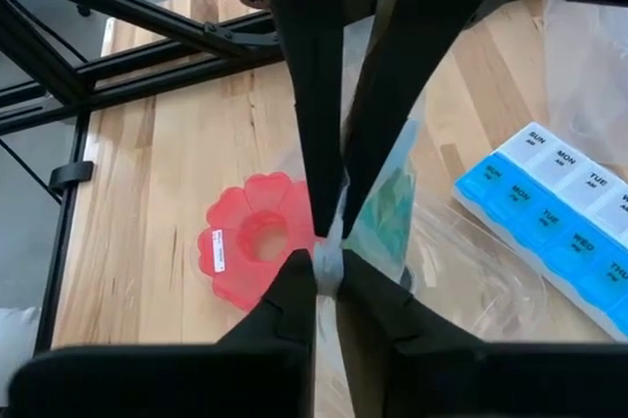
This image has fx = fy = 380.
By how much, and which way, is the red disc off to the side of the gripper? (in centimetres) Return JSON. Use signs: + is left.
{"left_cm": 3.9}
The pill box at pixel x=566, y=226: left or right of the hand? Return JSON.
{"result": "right"}
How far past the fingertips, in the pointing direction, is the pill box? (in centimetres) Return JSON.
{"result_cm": 15.6}
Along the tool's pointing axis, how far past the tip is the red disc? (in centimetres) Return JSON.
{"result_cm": 21.3}
